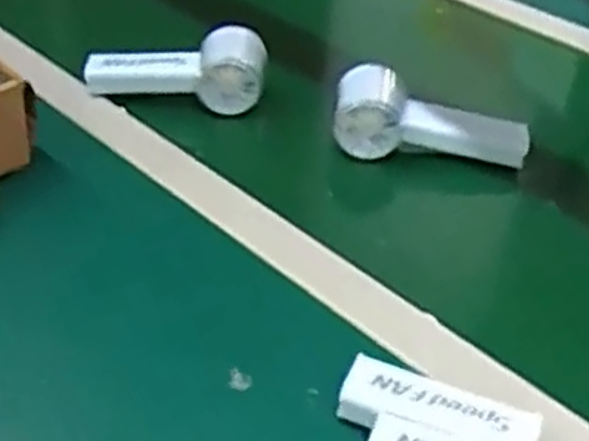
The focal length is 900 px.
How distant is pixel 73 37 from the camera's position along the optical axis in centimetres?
122.5

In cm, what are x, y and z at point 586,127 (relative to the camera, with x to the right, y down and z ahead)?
(35.7, -11.5, 112.1)

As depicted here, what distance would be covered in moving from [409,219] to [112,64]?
0.937ft

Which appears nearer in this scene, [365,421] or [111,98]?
[365,421]

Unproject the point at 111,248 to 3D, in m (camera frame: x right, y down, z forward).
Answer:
(-0.129, 0.020, 0.627)

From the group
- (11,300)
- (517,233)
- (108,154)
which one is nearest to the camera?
(11,300)

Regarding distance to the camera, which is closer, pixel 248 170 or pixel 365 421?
pixel 365 421

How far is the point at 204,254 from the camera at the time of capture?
0.610 meters

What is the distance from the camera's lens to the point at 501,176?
742mm

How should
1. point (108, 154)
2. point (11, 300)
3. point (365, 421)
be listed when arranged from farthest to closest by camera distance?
point (108, 154), point (11, 300), point (365, 421)

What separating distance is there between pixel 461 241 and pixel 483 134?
120 mm

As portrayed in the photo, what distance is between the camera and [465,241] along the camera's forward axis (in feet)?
2.556

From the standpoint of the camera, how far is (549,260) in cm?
77.4

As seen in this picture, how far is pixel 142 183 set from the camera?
67.2cm

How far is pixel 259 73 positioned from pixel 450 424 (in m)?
0.376

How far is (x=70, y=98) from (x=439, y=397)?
1.434 ft

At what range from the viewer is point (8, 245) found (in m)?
0.608

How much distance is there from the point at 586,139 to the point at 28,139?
0.734m

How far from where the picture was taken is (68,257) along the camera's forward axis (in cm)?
61.6

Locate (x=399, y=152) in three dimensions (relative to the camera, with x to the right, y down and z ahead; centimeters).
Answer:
(8.4, -5.5, 72.9)

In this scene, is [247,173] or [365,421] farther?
[247,173]

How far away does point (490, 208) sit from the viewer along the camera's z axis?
0.757 m

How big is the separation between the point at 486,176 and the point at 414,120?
0.085 meters
